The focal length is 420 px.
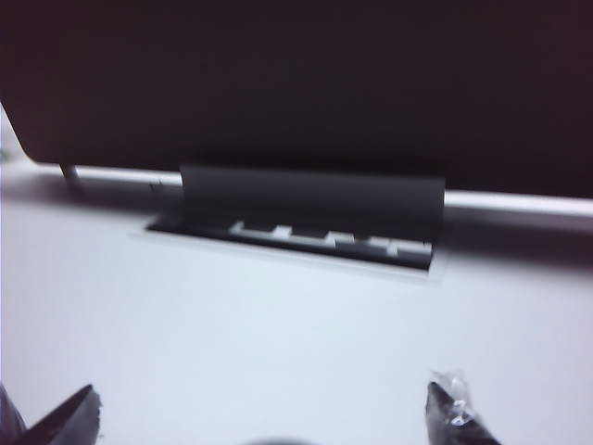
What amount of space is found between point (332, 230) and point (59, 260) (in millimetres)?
333

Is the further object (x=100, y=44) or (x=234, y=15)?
(x=100, y=44)

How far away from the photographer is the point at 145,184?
70.3cm

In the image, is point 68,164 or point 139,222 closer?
point 139,222

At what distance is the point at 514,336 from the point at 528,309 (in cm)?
3.6

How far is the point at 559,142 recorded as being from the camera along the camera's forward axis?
0.40 metres

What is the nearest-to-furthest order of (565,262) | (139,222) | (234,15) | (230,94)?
(565,262), (234,15), (230,94), (139,222)

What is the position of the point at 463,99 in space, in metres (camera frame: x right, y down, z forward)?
(0.159, -0.120, 0.417)

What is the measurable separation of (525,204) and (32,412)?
50.9 centimetres

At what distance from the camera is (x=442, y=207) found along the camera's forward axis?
1.477 ft

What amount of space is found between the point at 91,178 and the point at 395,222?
1.885 feet

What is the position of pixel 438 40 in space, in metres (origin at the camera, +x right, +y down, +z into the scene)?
(0.130, -0.171, 0.402)

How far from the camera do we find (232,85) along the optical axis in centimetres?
52.3

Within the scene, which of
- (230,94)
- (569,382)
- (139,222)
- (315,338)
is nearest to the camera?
(569,382)

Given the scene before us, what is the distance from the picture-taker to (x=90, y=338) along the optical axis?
1.246 feet

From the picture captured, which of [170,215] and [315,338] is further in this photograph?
[170,215]

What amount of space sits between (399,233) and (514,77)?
7.25 inches

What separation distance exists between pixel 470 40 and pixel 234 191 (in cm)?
32.4

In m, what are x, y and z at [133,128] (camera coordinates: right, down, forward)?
(-0.250, -0.138, 0.631)

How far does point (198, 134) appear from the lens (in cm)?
58.4

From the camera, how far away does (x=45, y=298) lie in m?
0.45

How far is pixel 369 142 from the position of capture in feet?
1.58

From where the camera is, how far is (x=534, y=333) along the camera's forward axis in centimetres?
31.6
